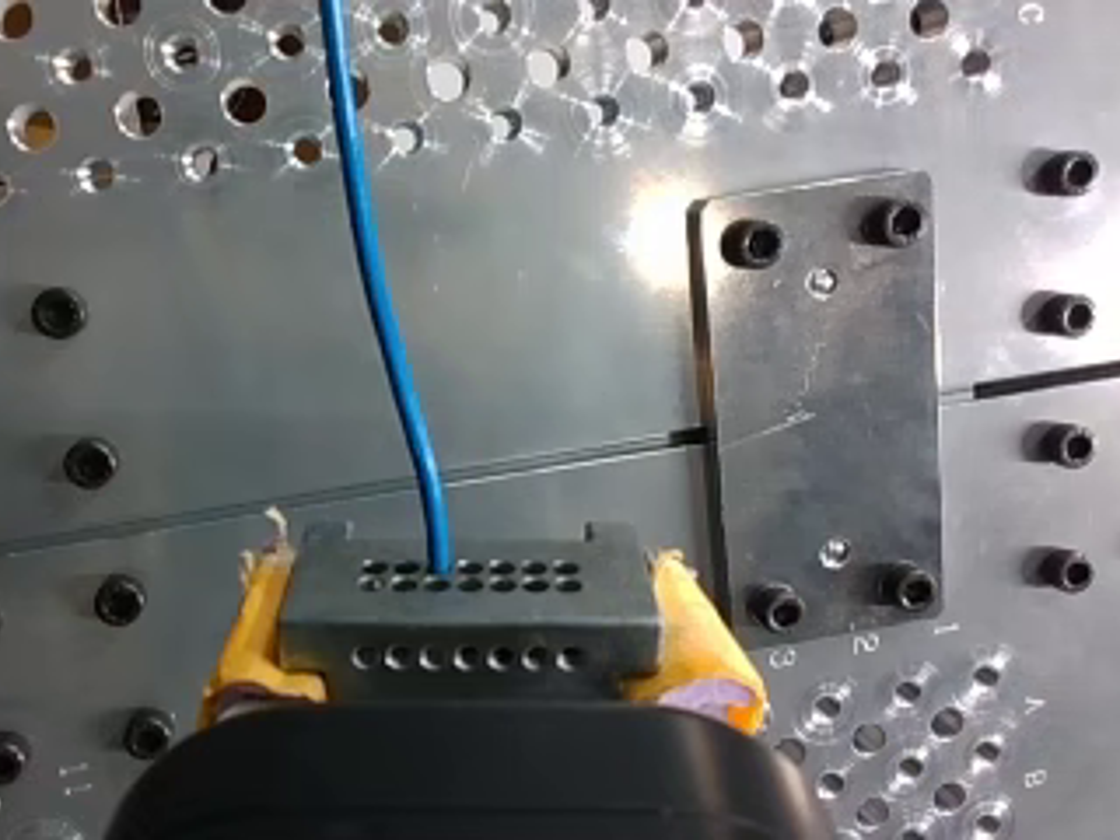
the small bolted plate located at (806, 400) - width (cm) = 5
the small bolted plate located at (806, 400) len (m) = 0.10
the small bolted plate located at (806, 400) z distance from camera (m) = 0.23
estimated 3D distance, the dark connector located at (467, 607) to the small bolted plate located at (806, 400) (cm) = 14
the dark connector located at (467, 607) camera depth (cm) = 11
